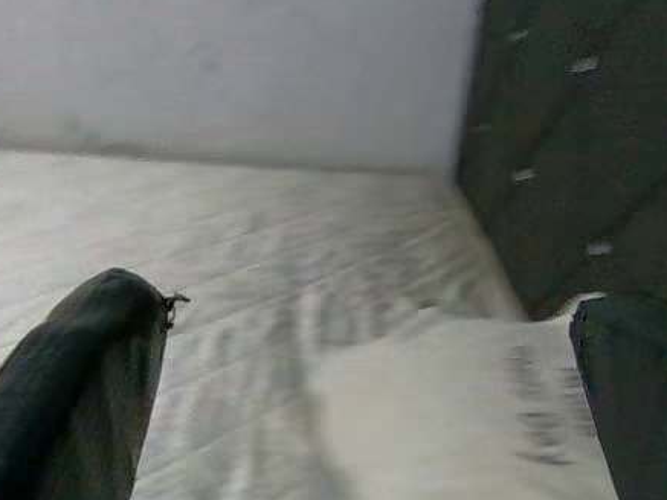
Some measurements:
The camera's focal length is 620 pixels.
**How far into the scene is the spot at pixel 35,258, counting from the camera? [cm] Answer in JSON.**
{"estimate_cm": 96.6}

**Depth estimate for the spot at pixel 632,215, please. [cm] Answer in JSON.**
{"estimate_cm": 64.2}

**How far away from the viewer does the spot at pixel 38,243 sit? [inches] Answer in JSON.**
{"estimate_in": 39.7}

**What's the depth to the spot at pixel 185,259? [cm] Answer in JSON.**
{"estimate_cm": 99.7}

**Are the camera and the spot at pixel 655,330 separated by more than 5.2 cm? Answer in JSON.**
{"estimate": true}

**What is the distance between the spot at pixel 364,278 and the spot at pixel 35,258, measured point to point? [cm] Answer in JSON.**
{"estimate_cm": 51.5}

